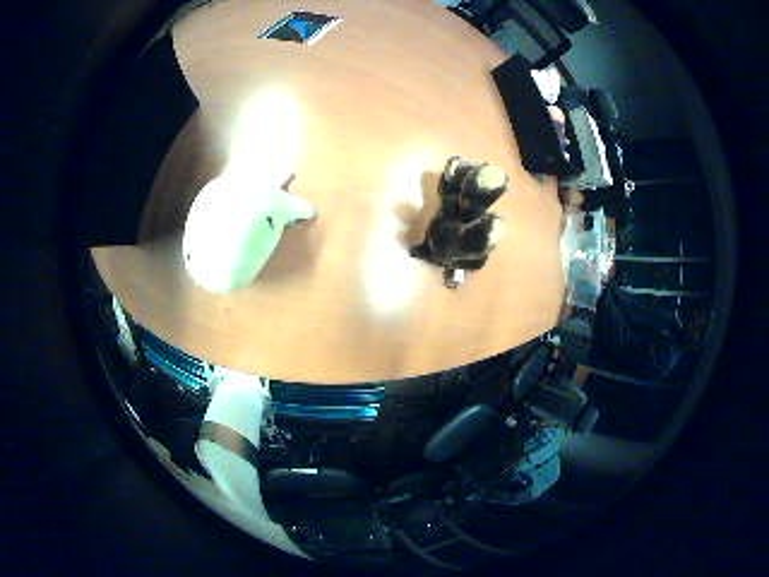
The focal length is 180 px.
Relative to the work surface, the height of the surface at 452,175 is 5.2 cm.
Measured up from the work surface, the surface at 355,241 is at 0.0 cm.
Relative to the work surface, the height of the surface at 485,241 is 12.9 cm.
